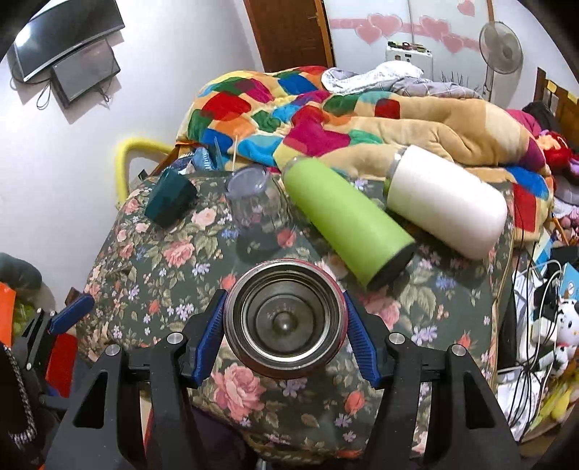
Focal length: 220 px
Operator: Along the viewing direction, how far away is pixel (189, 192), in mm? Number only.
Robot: 349
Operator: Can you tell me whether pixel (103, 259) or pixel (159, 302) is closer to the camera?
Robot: pixel (159, 302)
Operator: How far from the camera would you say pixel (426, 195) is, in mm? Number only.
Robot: 186
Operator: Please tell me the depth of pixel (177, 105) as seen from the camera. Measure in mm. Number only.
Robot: 1358
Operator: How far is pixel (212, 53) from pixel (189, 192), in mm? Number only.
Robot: 2093
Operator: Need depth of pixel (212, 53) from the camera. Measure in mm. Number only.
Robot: 1496
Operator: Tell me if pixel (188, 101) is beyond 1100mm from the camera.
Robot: Yes
